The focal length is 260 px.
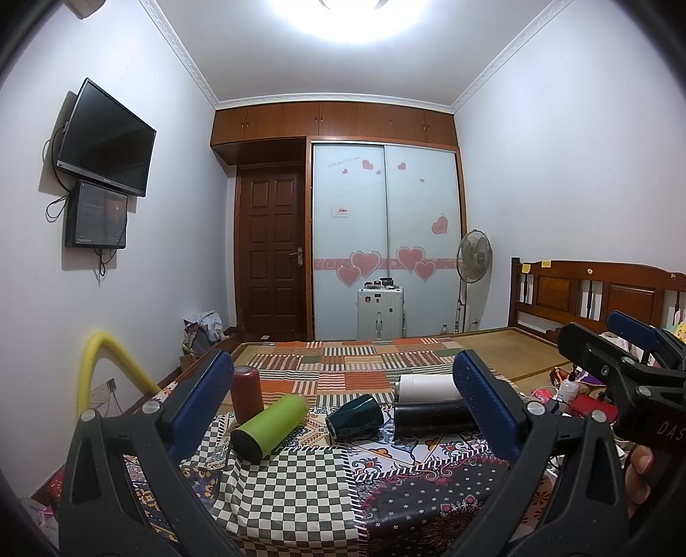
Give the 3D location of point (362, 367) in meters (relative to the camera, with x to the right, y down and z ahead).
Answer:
(0.088, 0.421, 1.160)

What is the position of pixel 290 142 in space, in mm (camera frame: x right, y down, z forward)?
(-520, -1306, 2302)

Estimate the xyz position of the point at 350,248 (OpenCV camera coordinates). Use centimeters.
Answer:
(6.4, -24.8, 235.6)

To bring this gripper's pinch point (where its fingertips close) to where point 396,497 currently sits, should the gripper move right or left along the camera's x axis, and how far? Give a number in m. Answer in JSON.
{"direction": "right", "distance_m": 0.069}

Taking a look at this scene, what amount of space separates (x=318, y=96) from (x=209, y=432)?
2.74 m

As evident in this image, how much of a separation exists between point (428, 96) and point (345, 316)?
2.35 m

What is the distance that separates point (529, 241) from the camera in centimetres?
146.6

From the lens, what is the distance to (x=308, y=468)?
0.32 meters

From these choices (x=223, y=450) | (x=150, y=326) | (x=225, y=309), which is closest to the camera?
(x=223, y=450)

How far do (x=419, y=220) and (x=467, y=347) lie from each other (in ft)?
4.53

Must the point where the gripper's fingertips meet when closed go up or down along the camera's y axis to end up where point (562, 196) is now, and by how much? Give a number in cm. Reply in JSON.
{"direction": "up", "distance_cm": 50.0}

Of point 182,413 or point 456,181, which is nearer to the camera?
point 182,413

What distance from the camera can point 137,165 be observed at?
40.23 inches

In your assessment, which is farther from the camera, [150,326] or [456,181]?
[456,181]

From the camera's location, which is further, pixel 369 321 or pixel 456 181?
pixel 456 181

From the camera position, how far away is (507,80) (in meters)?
1.29

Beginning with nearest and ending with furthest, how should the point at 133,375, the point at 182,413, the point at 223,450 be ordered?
the point at 182,413 → the point at 223,450 → the point at 133,375

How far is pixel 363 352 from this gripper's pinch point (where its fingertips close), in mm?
1292

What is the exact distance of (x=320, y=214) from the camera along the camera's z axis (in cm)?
233.1

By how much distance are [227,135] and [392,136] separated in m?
1.63

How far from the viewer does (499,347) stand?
49.78 inches

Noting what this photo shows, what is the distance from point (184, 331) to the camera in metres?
1.77

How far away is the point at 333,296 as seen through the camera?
236.3 cm

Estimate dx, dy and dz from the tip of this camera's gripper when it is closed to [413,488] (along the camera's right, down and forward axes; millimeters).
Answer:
(95, 252, 130)

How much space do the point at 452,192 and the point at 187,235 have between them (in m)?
2.47

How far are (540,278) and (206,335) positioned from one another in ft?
7.85

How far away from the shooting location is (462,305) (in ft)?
6.90
